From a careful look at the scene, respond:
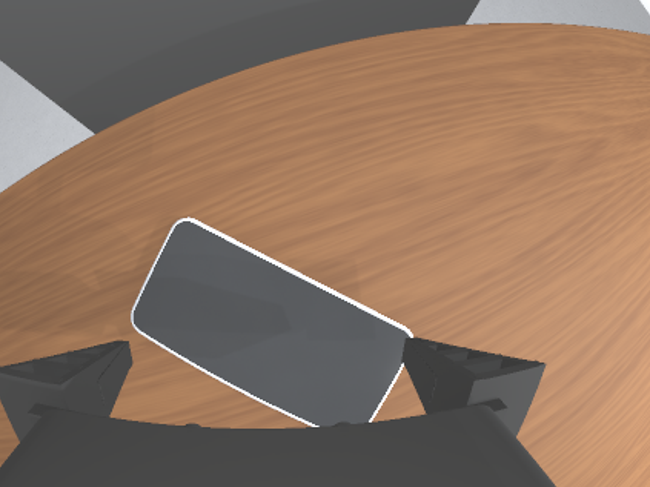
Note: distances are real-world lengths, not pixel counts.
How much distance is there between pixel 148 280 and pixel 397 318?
13.3cm

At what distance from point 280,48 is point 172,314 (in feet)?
2.270

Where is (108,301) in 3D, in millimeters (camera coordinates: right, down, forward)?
(-121, 33, 155)

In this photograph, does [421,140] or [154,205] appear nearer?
[154,205]

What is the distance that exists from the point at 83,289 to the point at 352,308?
15.3 cm

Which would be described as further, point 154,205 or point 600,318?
point 600,318

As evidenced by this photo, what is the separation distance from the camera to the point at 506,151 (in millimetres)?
192

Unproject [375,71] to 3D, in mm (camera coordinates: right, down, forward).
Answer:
(35, -107, 189)

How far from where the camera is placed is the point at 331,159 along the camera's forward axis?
0.584 feet

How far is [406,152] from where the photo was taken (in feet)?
0.601

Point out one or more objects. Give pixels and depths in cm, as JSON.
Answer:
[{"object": "phone", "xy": [268, 329], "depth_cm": 15.6}]

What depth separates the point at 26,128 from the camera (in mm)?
966

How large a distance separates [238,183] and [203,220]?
0.090 ft

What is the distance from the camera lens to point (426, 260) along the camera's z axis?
0.580ft

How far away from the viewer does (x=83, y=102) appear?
1.660 ft

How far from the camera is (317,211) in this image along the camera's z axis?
17.4 centimetres

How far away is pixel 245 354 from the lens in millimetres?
153
